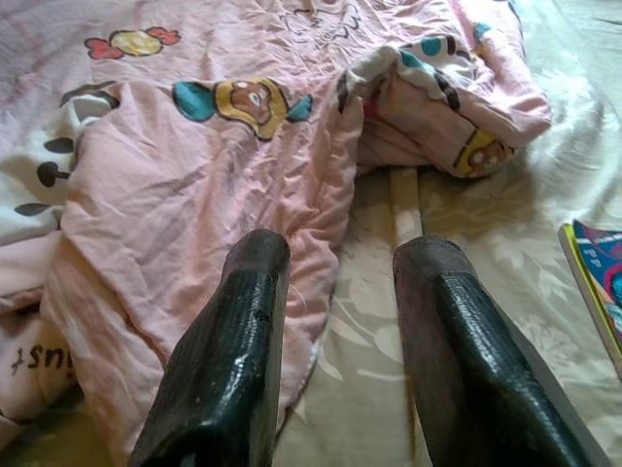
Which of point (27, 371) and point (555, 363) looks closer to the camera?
point (27, 371)

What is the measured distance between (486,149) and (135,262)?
0.316 metres

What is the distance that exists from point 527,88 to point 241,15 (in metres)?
0.422

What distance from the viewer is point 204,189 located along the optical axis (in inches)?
11.90

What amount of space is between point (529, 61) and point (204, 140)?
0.531m

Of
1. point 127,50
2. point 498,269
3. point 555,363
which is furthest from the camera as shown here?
point 127,50

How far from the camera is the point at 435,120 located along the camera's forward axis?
1.163 feet

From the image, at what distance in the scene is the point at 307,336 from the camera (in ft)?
0.920

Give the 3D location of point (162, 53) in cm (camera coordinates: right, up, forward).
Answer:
(-19.7, 23.3, 50.7)

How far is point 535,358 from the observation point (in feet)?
0.198

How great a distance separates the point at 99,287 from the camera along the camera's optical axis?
0.227 m

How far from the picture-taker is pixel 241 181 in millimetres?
322

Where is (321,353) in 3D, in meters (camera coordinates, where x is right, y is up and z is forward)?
(0.005, -0.088, 0.284)

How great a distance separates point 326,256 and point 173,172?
13.1 cm

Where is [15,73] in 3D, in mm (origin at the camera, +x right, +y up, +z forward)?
(-336, 179, 437)

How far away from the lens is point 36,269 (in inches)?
10.07

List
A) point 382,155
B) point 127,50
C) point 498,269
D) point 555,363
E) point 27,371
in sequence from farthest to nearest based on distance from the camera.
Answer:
point 127,50
point 382,155
point 498,269
point 555,363
point 27,371

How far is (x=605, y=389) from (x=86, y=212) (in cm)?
37.6

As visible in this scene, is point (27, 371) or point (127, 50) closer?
point (27, 371)

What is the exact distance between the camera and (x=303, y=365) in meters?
0.271

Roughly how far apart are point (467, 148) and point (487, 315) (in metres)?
0.335

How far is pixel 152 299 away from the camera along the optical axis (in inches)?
9.56
